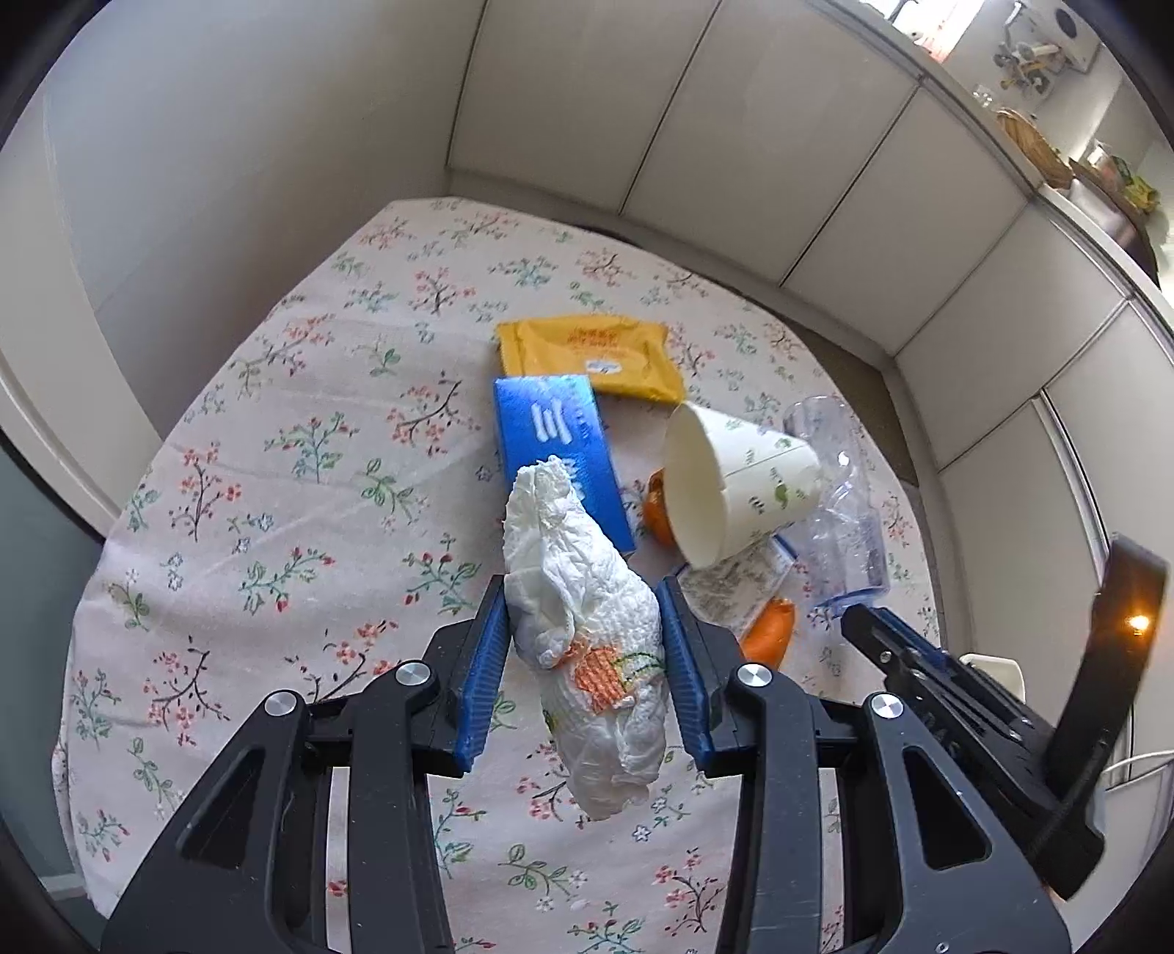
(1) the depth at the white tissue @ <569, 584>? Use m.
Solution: The white tissue @ <569, 584> sits 0.103 metres from the camera.
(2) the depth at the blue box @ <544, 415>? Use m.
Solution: The blue box @ <544, 415> sits 0.230 metres from the camera.
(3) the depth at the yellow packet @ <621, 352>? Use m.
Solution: The yellow packet @ <621, 352> sits 0.303 metres from the camera.
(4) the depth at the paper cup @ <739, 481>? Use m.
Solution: The paper cup @ <739, 481> sits 0.212 metres from the camera.
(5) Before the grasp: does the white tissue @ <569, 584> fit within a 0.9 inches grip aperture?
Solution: nope
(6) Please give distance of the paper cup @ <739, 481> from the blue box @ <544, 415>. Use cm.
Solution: The actual distance between the paper cup @ <739, 481> and the blue box @ <544, 415> is close to 10.4 centimetres.
